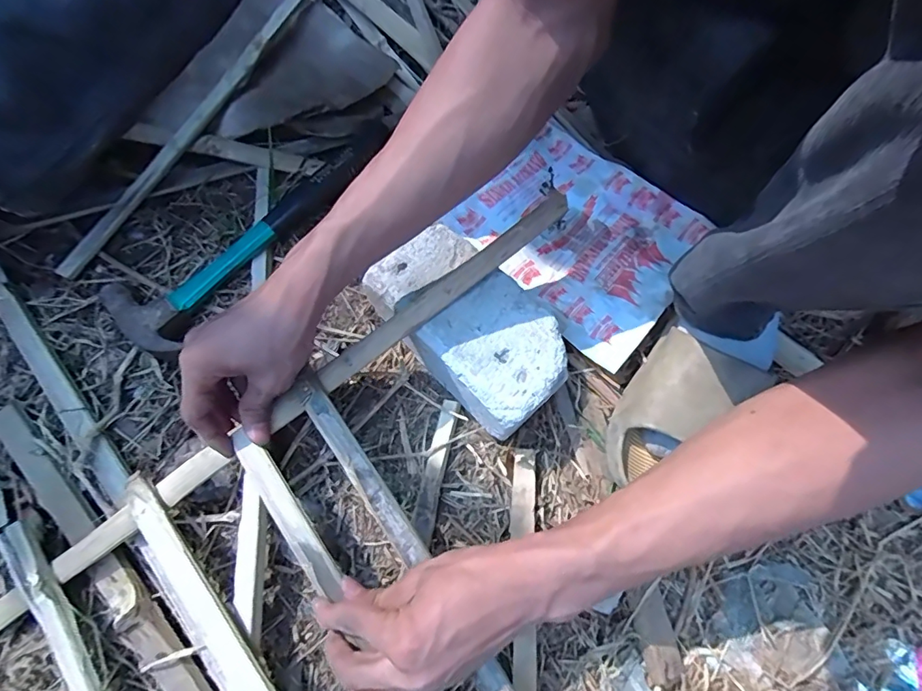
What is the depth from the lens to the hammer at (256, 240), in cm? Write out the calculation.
Opposite edges: (107, 310), (390, 132)
True span across the view: about 34.4 cm
Span in pixels = sqrt((390 - 107)^2 + (310 - 132)^2) = 334 px
Focal length: about 470 px
Distance = focal length * true span / span in pixels = 470 * 34.4 / 334 = 48.4 cm
